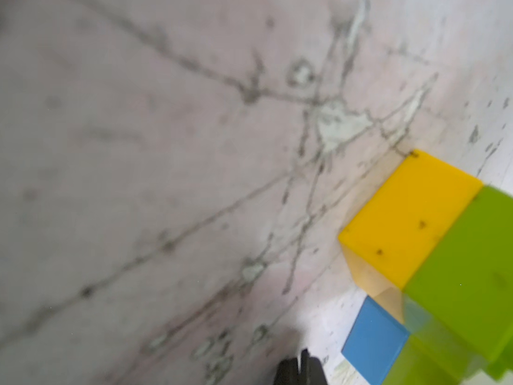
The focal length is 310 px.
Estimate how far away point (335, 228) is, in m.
0.075
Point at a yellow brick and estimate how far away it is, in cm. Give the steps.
Location: (392, 234)
Opposite edges: (368, 265), (447, 164)
Size in pixels = sqrt((447 - 368)^2 + (265 - 164)^2) = 128 px
Real size ≈ 3.2 cm
Distance = focal length * real size / size in pixels = 310 * 3.2 / 128 = 7.8 cm
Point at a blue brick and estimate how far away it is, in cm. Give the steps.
Location: (376, 338)
Opposite edges: (351, 330), (396, 357)
Size in pixels = sqrt((396 - 351)^2 + (357 - 330)^2) = 52 px
Real size ≈ 1.9 cm
Distance = focal length * real size / size in pixels = 310 * 1.9 / 52 = 11.3 cm
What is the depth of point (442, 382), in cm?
10.2
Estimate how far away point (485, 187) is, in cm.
7.4
